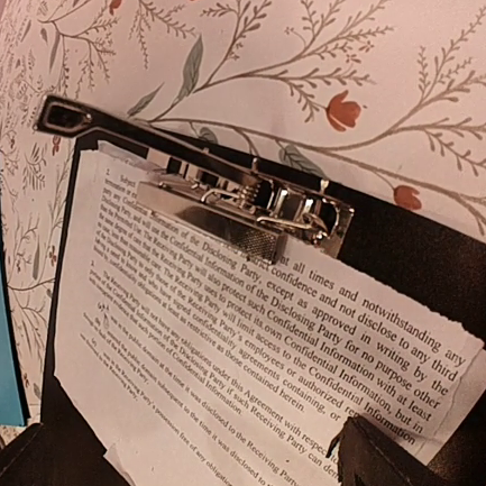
Gripper direction (vertical, image) to get away from the clip at (249, 208): down.
To line up with the clip at (249, 208), the gripper should sidestep right.
